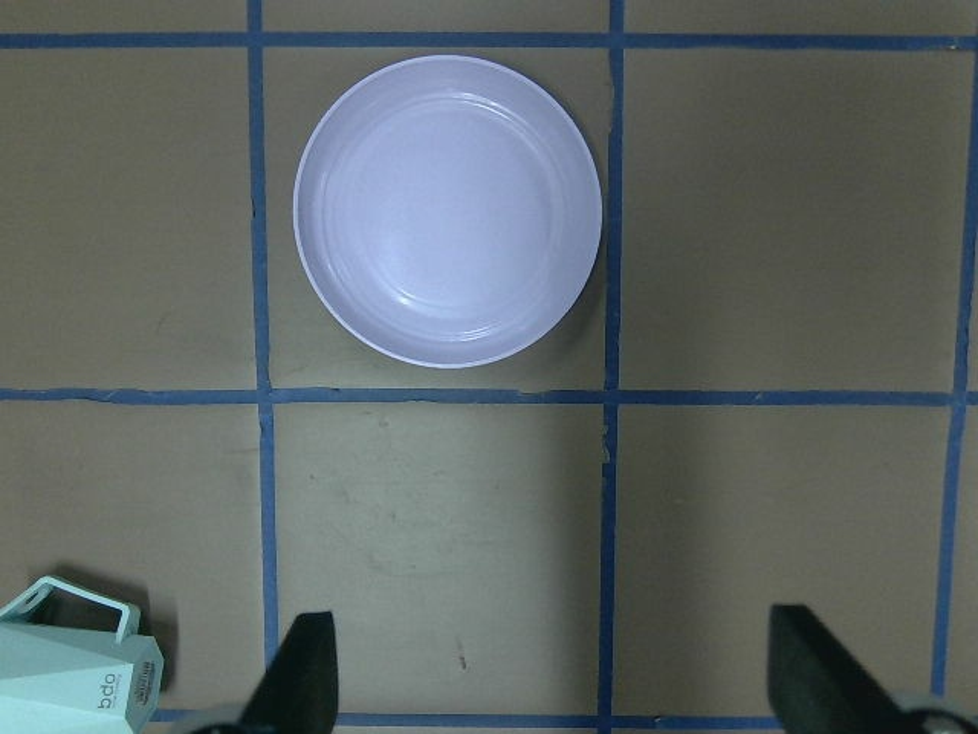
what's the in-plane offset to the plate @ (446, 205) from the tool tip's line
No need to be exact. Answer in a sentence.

Shift it 46 millimeters left and 132 millimeters up.

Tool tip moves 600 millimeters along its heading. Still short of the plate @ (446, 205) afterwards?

No

